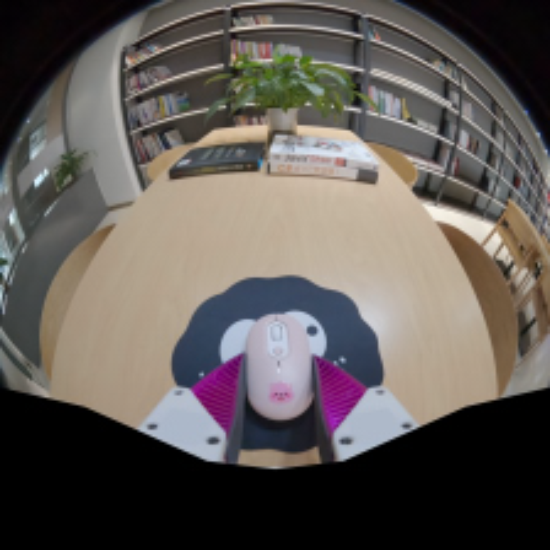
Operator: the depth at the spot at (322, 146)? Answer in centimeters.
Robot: 48.0cm.
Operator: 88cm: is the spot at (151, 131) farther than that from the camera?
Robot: Yep.
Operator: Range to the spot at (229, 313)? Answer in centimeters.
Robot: 23.7cm.
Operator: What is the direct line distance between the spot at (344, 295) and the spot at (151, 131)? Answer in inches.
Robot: 102.9in.
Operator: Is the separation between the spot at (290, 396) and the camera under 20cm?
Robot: Yep.
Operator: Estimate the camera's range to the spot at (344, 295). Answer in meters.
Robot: 0.249m.
